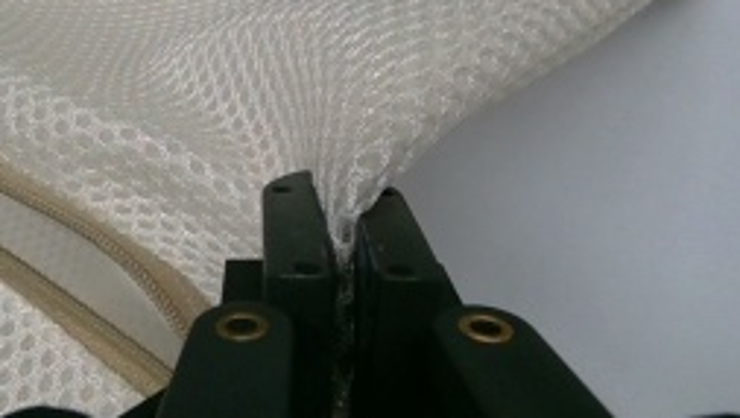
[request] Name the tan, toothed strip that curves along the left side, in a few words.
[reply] A zipper
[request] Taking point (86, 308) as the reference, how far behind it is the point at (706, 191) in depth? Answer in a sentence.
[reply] The depth of the point at (706, 191) exceeds that of point (86, 308) by 0.087 meters.
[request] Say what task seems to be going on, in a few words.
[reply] Gripping or handling a mesh bag
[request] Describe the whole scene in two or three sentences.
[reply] Two black gripper fingers with brass-coloured rings are pinching a piece of white mesh fabric, pulling it into folds. A tan zipper runs along the left side. A plain, pale grey surface fills the right side of the view.
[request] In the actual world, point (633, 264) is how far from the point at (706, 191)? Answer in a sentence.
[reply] The vector from point (633, 264) to the point at (706, 191) has a length of 0.034 meters.
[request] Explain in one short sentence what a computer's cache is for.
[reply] It keeps frequently used data close at hand so it can be accessed faster.
